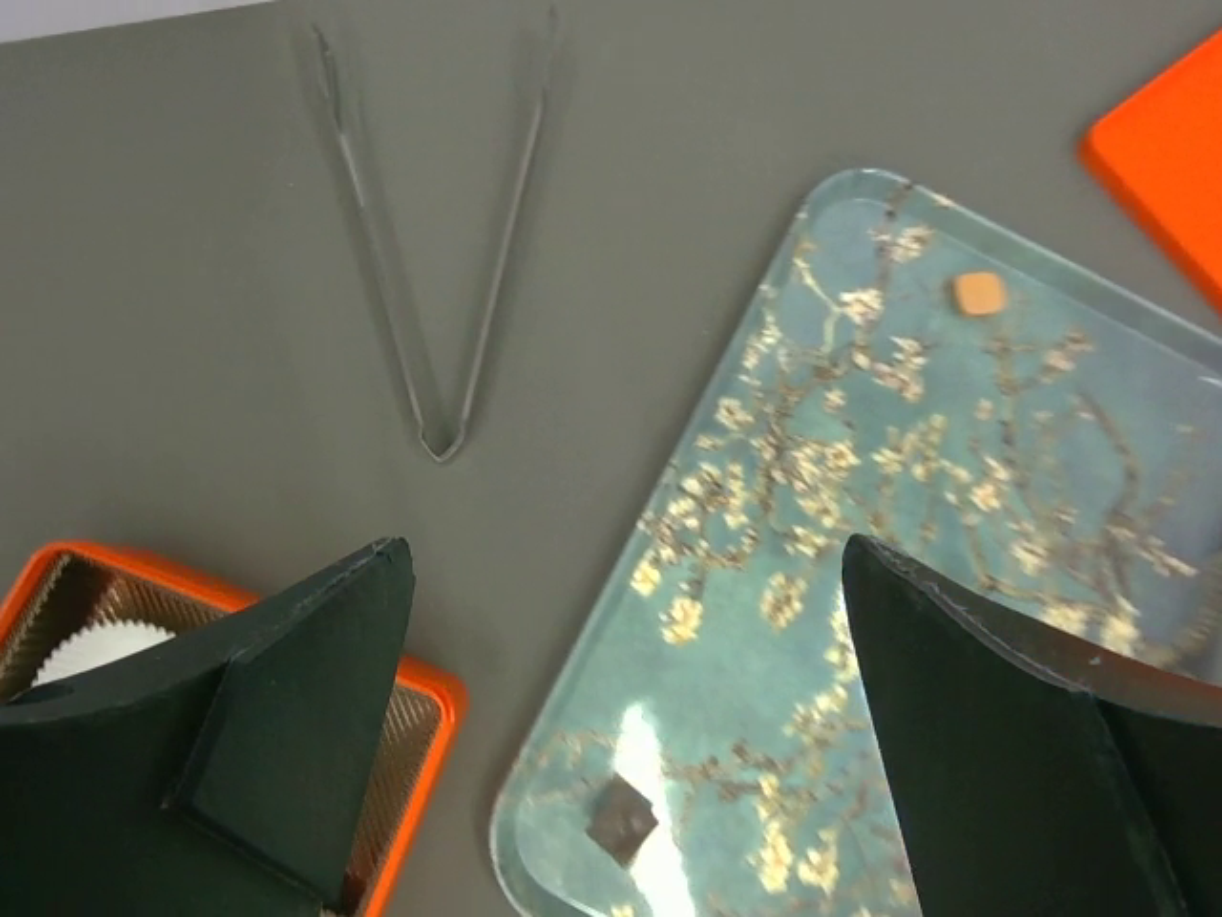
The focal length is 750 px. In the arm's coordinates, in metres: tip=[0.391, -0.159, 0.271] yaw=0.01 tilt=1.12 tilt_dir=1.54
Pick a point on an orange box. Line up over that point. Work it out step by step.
Orange box: pixel (163, 591)
Spot straight below the gripper: (595, 614)
Offset right in the image ≈ -0.209 m
Offset up in the image ≈ 0.009 m
Image right, in the arm's axes = (cos(yaw), sin(yaw)) = (cos(0.01), sin(0.01)) = (1.000, 0.010)
Image up, in the arm's axes = (-sin(yaw), cos(yaw)) = (-0.010, 1.000)
Move = offset right × image right + offset up × image up = -0.209 × (1.000, 0.010) + 0.009 × (-0.010, 1.000) = (-0.209, 0.007) m
New position = tip + move = (0.391, -0.159) + (-0.209, 0.007) = (0.182, -0.152) m
Length of the move = √((-0.209)² + 0.007²) = 0.209 m
Lined up already (within 0.02 m)? 0.209 ≥ 0.02, so no
